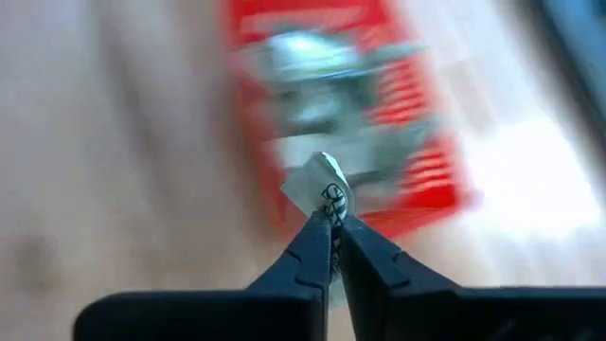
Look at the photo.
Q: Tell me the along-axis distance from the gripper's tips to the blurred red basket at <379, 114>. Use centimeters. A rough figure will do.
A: 10
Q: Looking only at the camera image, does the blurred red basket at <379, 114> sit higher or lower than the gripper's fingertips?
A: higher
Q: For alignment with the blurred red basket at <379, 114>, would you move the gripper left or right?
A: right
